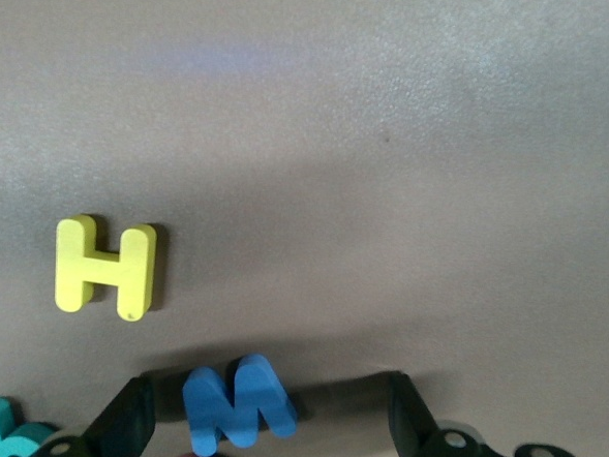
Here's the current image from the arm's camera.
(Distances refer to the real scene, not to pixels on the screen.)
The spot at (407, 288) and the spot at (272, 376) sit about 0.056 m from each other.
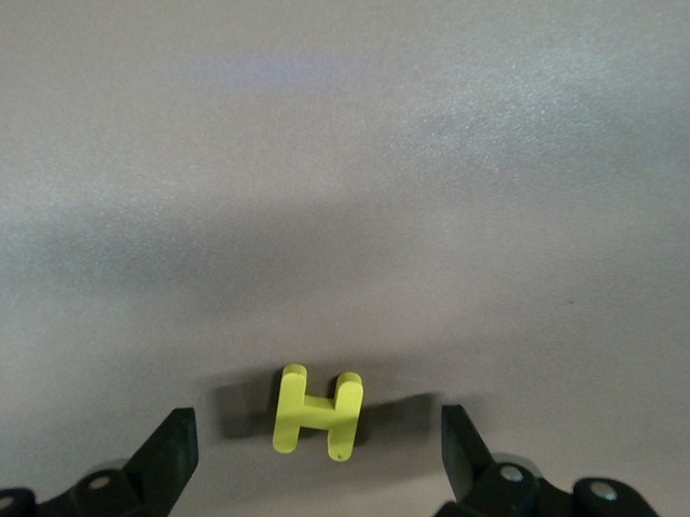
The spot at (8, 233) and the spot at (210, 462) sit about 0.112 m from each other.
